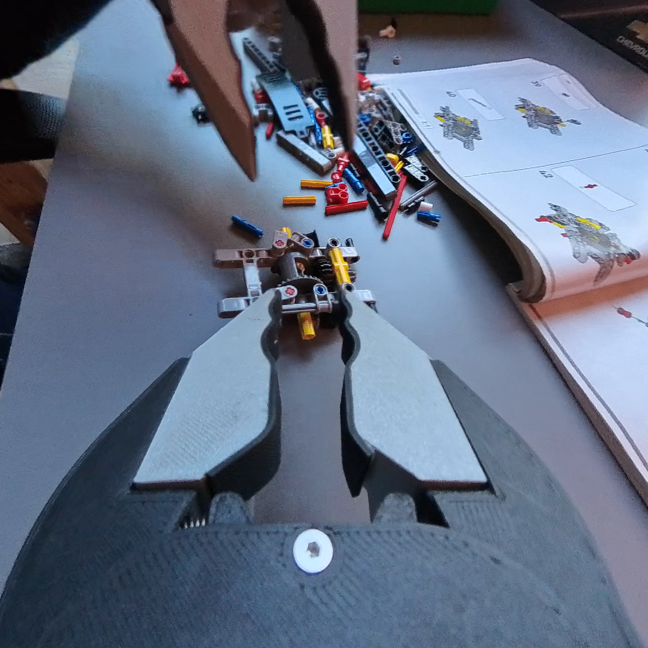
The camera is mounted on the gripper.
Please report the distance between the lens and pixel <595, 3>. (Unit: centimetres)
Estimated at 37.4cm.
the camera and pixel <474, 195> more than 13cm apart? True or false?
true
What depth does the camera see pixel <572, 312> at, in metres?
Approximately 0.201m.
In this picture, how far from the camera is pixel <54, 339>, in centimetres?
17.2cm or so.
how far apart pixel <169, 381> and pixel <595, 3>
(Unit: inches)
The distance is about 22.7in.
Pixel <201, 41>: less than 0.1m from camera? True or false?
false
